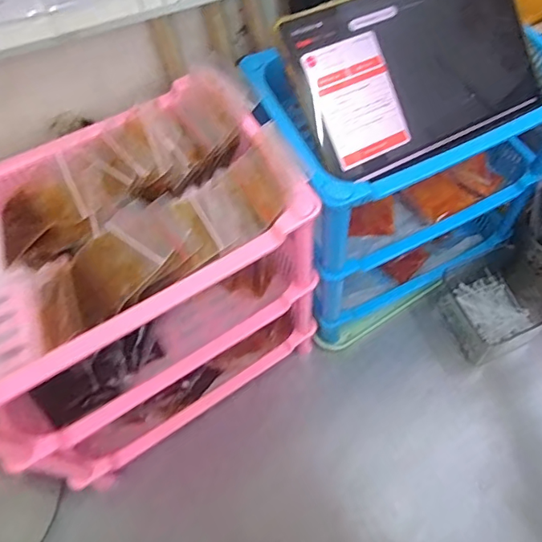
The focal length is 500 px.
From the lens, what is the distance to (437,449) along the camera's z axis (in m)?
0.622

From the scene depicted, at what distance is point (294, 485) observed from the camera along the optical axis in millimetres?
643

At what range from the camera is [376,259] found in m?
0.532

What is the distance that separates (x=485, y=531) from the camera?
1.885 ft

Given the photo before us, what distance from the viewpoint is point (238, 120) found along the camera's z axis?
0.434m

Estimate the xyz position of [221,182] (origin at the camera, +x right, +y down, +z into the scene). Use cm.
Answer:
(-4.2, -7.9, 43.2)

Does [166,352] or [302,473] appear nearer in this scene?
[166,352]

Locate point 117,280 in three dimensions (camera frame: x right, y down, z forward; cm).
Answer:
(-11.4, 0.3, 40.1)

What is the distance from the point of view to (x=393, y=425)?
641 millimetres

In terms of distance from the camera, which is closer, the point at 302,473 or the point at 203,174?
the point at 203,174

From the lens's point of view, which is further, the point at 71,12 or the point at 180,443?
the point at 180,443

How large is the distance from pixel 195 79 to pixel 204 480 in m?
0.469

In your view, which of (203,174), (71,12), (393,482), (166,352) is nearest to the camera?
(71,12)

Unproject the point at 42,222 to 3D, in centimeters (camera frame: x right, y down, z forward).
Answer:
(-18.2, -4.3, 42.9)

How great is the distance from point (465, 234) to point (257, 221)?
433mm

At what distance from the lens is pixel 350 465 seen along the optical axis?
635 millimetres

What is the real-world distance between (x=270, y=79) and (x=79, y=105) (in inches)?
8.24

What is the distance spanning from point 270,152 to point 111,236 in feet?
0.471

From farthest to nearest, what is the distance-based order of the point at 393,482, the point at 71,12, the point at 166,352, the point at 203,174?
the point at 393,482
the point at 166,352
the point at 203,174
the point at 71,12

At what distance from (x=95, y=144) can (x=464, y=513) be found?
55.2 centimetres

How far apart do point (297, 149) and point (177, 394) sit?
1.232 ft

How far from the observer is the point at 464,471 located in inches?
23.86

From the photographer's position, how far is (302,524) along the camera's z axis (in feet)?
2.050
